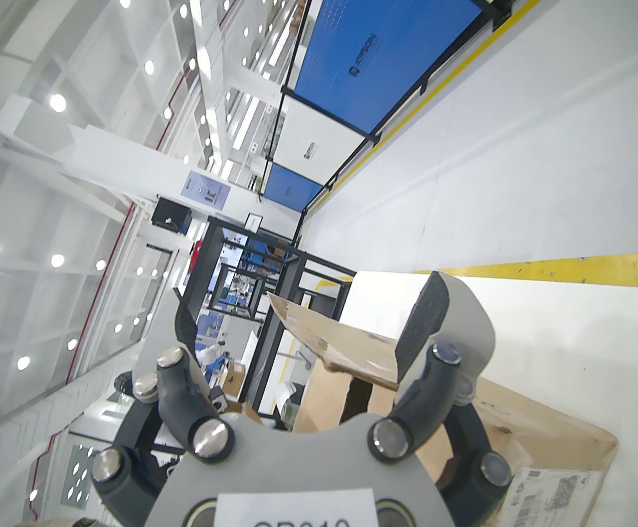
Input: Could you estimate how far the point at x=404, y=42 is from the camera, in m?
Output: Around 1.708 metres.
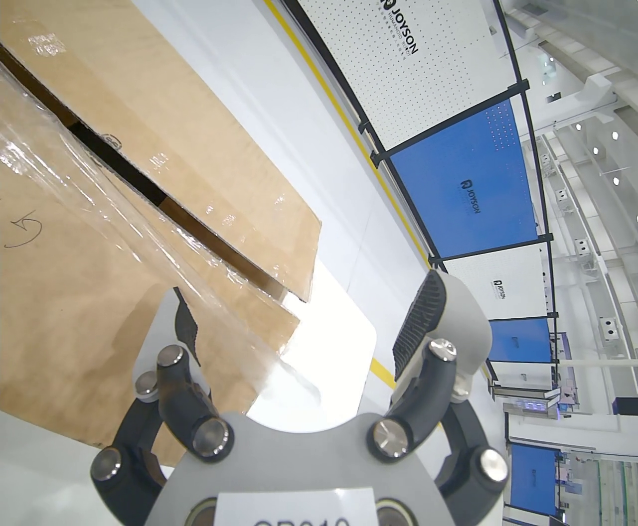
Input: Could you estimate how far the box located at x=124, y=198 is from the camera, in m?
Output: Around 0.126 metres.
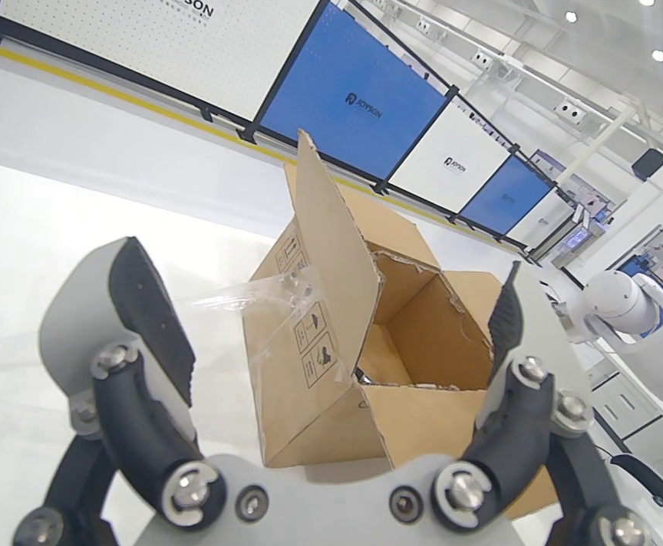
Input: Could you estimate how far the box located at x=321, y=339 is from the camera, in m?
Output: Around 0.341 metres.
